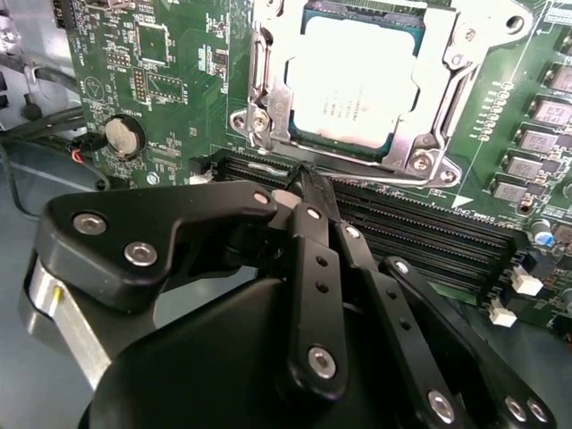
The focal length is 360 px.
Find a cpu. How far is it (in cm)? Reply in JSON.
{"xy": [358, 85], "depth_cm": 13.2}
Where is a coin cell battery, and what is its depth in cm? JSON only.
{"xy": [122, 136], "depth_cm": 18.7}
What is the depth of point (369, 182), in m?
0.159
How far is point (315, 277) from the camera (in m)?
0.088
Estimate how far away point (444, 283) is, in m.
0.169
